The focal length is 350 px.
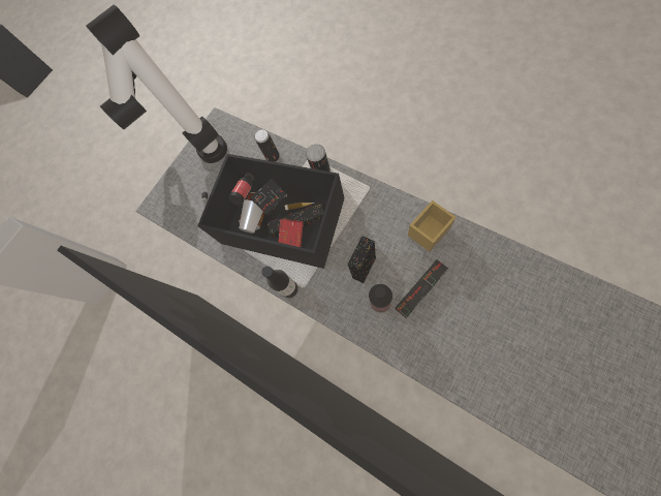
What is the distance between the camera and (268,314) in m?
1.877

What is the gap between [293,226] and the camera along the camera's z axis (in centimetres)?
112.7

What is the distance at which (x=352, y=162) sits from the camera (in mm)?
2095

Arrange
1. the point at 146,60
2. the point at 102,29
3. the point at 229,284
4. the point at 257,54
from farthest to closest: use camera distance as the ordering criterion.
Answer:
the point at 257,54
the point at 229,284
the point at 146,60
the point at 102,29

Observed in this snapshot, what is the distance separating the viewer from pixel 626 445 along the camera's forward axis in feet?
2.891

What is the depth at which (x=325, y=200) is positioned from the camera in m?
1.211

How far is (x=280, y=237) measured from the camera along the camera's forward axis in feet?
3.736

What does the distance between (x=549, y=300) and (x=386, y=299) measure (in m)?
0.489

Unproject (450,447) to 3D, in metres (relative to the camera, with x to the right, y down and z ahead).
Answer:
(0.543, 0.902, 1.566)

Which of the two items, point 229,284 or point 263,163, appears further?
point 229,284

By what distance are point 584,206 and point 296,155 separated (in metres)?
1.549

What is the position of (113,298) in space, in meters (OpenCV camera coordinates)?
(-1.279, 0.295, 2.041)

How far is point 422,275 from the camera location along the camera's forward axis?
1.055 m

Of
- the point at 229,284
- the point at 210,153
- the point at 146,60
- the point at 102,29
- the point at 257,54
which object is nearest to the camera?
the point at 102,29

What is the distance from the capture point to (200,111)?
2391mm

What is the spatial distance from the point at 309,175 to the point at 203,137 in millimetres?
433

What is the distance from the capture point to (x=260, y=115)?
230.6cm

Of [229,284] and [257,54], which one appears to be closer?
[229,284]

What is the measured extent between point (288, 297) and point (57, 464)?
173.5 cm

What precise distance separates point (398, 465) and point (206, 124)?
1.228 metres

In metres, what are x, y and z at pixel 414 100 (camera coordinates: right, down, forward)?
(0.526, -0.920, 2.169)

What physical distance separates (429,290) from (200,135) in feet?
3.058
